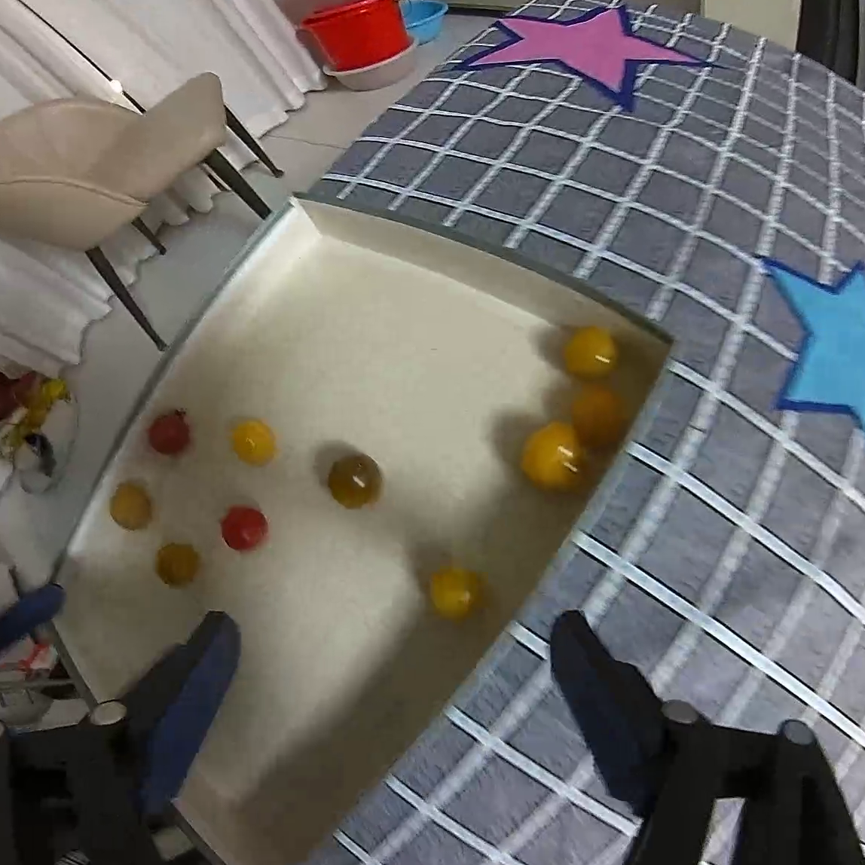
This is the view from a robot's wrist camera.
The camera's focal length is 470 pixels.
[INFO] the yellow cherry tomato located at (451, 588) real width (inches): 0.7
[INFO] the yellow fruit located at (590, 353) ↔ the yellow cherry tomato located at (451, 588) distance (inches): 4.2
